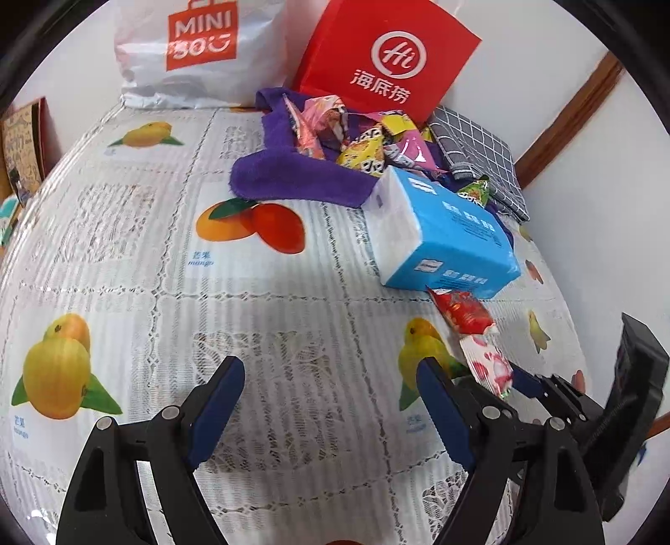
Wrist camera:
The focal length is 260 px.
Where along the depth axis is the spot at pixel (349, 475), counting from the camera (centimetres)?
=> Roughly 11.3 centimetres.
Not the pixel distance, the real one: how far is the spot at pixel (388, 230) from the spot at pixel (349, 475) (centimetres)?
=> Roughly 16.9 centimetres.
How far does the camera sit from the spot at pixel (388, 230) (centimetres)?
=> Roughly 19.1 centimetres.
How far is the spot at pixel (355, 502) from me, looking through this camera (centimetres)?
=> Roughly 10.5 centimetres.
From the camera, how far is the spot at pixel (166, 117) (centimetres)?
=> Roughly 21.2 centimetres.
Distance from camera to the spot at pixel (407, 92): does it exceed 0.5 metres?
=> No.
